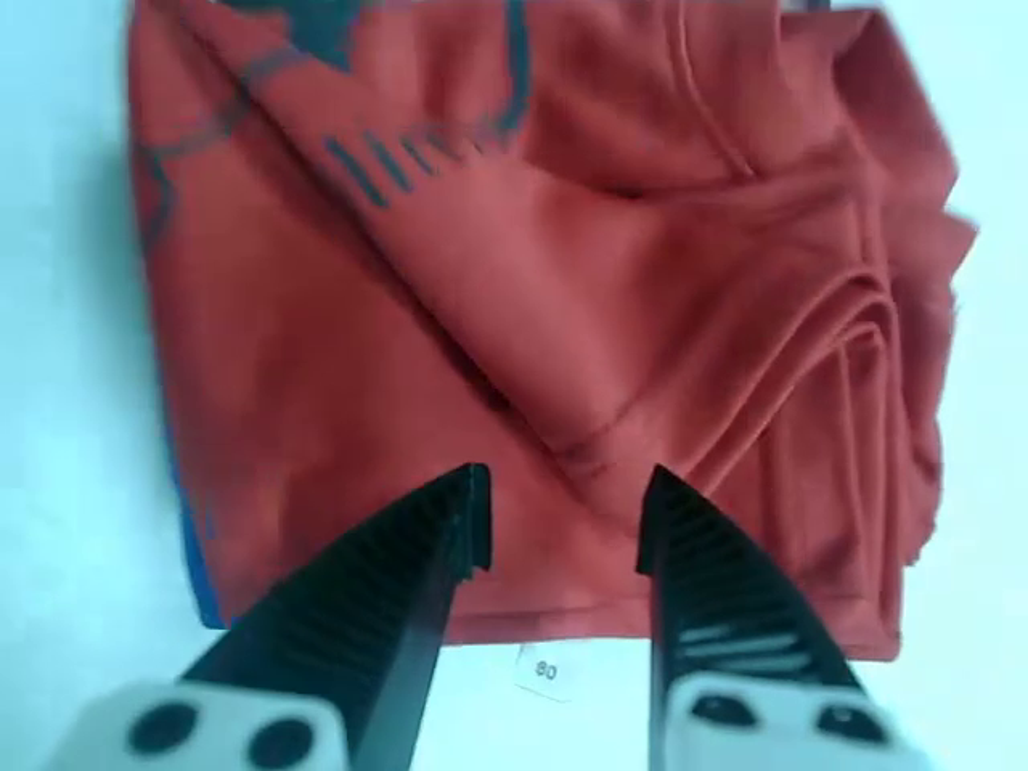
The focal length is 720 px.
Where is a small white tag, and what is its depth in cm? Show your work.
Location: (548, 667)
Edge pixels: (516, 672), (579, 672)
Span in pixels = 579 - 516 = 63 px
Real span ~ 1.9 cm
Depth = focal length * real span / span in pixels = 720 * 1.9 / 63 = 21.7 cm
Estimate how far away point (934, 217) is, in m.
0.223
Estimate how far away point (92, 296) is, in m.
0.202
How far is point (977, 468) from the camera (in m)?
0.240
